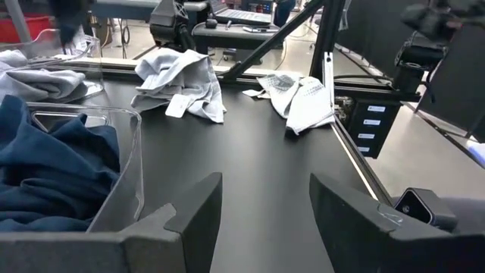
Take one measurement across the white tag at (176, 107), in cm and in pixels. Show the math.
True span ≈ 4.7 cm
Endpoints: (173, 116), (183, 95)
Apparent span = sqrt((183 - 173)^2 + (116 - 95)^2) = 23 px
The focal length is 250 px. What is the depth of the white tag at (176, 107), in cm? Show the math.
Distance = focal length * true span / apparent span = 250 * 4.7 / 23 = 51.1 cm
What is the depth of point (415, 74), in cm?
61.5
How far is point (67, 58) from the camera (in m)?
0.489
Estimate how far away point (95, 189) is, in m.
0.202
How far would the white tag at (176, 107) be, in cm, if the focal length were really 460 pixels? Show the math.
Distance = focal length * true span / apparent span = 460 * 4.7 / 23 = 94.0 cm
